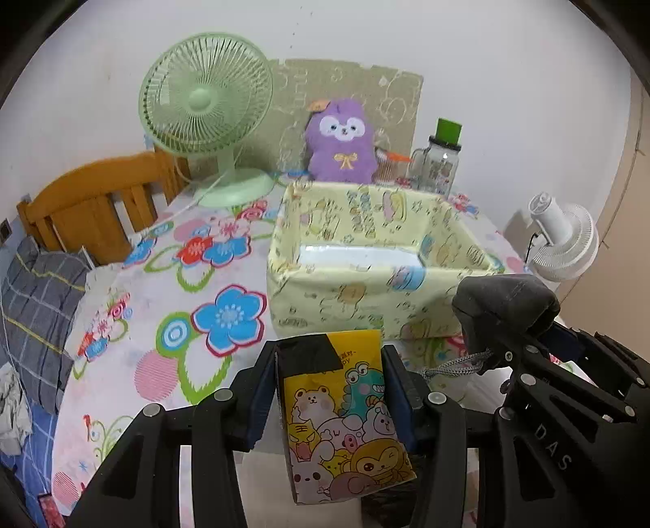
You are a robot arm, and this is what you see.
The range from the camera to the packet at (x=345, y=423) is 0.086 metres.
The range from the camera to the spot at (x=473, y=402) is 0.195 metres.
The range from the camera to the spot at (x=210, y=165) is 0.524 metres.
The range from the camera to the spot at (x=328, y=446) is 0.081 metres.
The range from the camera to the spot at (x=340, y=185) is 0.275 metres.
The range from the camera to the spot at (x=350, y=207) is 0.290 metres.
